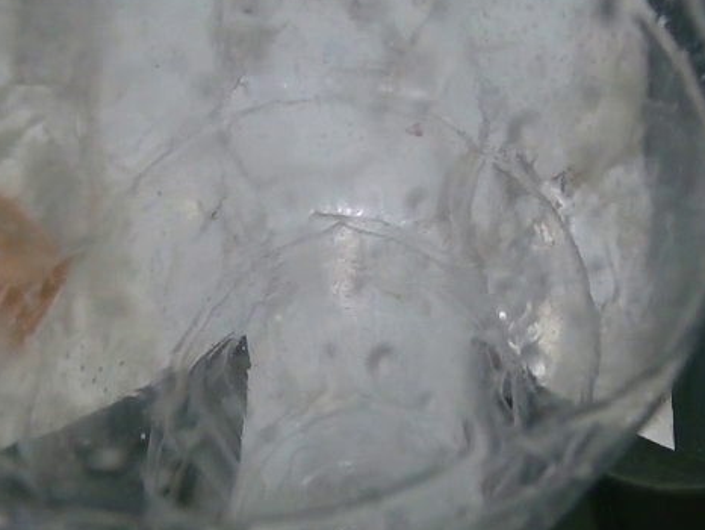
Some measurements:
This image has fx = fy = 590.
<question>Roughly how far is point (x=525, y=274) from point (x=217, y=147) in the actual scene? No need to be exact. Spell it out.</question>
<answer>fifteen centimetres</answer>
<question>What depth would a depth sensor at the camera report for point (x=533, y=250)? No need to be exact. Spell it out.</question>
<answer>twenty-five centimetres</answer>
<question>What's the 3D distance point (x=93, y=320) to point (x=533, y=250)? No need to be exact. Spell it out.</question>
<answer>eighteen centimetres</answer>
